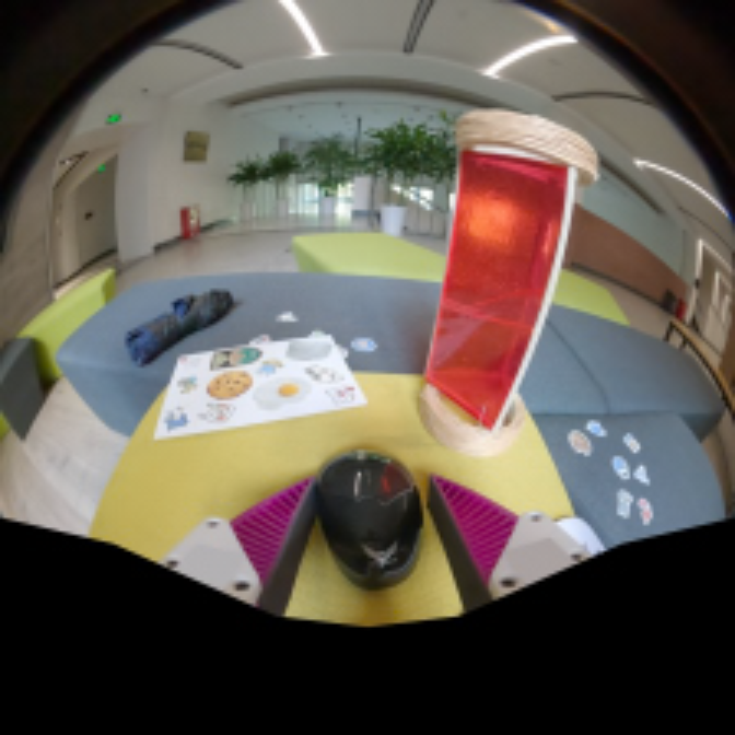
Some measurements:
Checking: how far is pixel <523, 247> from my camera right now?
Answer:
Pixel <523, 247> sits about 151 millimetres away.
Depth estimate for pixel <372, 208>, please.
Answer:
4419 millimetres, roughly.
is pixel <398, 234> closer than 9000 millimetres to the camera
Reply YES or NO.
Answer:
YES.
